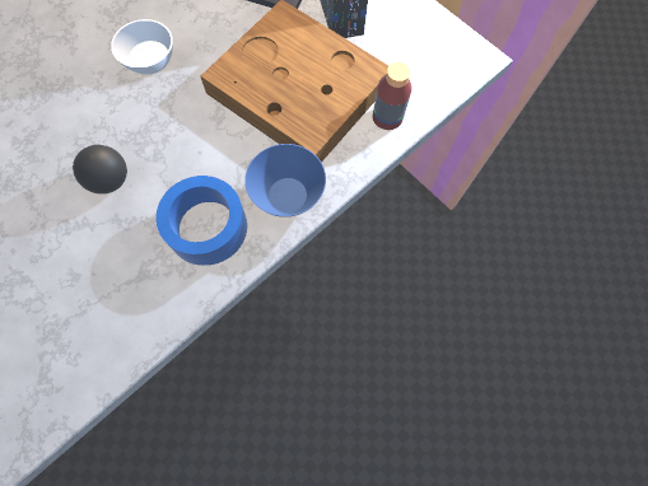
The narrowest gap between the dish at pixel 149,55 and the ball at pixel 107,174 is 14 cm.
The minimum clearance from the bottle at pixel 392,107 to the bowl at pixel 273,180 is 12 cm.
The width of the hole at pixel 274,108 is 2 cm.
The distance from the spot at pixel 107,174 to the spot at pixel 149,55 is 24 cm.
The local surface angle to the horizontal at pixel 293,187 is 1°.
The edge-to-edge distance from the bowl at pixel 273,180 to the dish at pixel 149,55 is 23 cm.
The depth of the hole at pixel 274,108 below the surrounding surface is 2 cm.
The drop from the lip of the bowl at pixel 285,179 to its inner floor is 5 cm.
